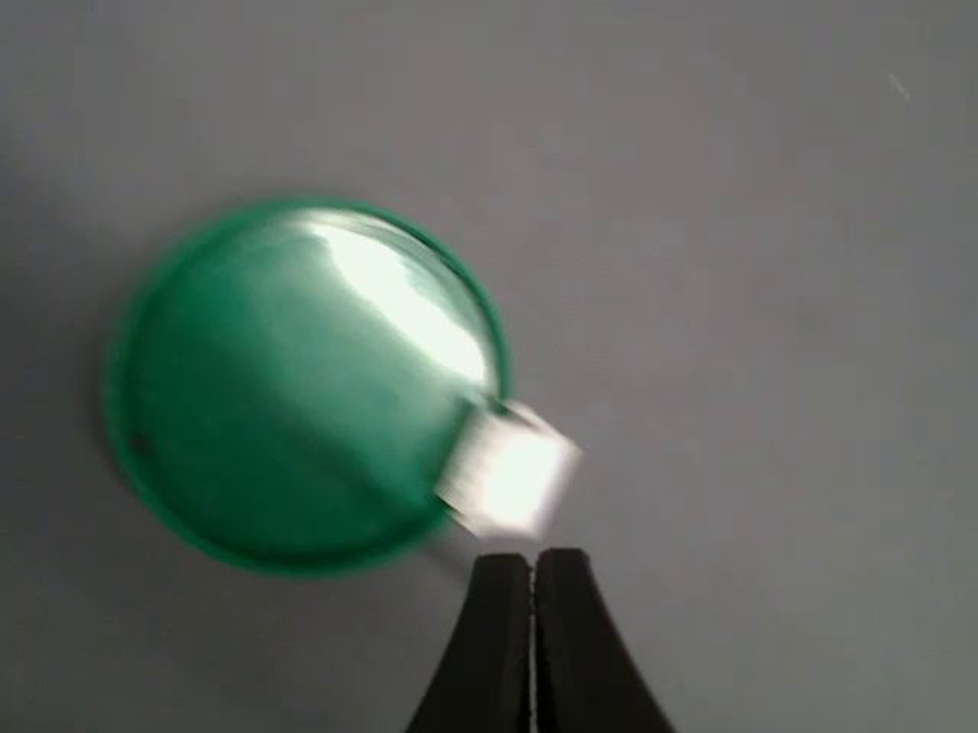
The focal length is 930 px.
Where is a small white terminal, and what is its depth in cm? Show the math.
Location: (509, 471)
Endpoints: (477, 534), (537, 414)
Size in pixels = √((537 − 477)² + (534 − 414)²) = 134 px
Real size ≈ 3.2 cm
Distance = focal length × real size / size in pixels = 930 × 3.2 / 134 = 22.2 cm
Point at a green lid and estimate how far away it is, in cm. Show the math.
Location: (300, 384)
Endpoints: (213, 554), (386, 214)
Size in pixels = √((386 − 213)² + (554 − 214)²) = 381 px
Real size ≈ 8.6 cm
Distance = focal length × real size / size in pixels = 930 × 8.6 / 381 = 21.0 cm
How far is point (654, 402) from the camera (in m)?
0.23
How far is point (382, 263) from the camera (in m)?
0.21
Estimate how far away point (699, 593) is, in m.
0.24
